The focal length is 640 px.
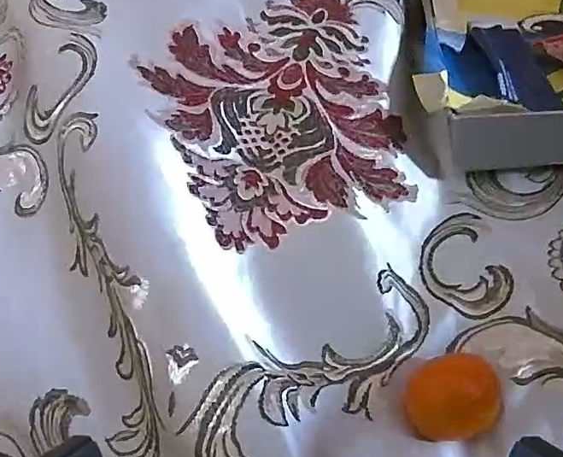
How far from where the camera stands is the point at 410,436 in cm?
23.6

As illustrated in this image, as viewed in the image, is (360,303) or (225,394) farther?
(360,303)

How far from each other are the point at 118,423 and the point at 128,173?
0.367ft

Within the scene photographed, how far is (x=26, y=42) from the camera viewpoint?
35.0 cm

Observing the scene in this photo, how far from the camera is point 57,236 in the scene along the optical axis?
0.295 m

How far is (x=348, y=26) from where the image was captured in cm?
38.3

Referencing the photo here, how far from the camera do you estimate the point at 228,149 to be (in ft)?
1.079

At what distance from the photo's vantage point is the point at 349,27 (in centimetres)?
38.2

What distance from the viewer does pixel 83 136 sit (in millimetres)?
294

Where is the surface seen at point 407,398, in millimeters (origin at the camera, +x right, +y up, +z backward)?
(49, -66, -237)

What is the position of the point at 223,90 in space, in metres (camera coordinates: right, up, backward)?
(-0.033, 0.077, -0.349)

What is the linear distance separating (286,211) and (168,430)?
128mm

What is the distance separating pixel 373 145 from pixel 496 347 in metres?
0.132

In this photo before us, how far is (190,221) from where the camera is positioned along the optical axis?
11.12 inches

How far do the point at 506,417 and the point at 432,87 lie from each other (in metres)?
0.179

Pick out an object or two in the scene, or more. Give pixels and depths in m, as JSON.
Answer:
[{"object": "orange fruit", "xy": [451, 398], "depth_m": 0.230}]

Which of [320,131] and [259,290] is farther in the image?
[320,131]

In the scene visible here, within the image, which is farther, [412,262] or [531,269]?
[412,262]
